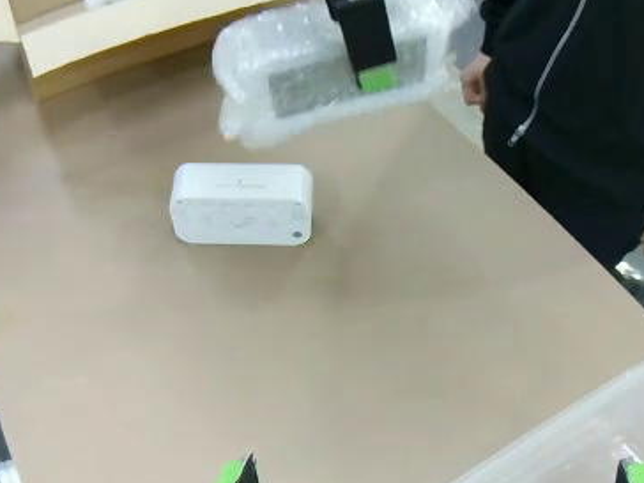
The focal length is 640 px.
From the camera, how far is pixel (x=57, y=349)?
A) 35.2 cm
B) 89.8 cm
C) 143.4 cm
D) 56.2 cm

D

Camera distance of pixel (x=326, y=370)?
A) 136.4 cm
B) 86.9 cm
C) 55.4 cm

C

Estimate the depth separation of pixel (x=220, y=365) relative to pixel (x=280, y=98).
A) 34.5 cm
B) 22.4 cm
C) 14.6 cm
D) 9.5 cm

C

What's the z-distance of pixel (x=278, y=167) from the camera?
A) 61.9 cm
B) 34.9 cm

A

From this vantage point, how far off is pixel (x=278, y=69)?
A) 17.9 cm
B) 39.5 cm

B

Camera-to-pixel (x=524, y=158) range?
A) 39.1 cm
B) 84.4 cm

B

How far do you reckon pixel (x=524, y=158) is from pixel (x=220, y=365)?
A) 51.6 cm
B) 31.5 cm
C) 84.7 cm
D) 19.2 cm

A

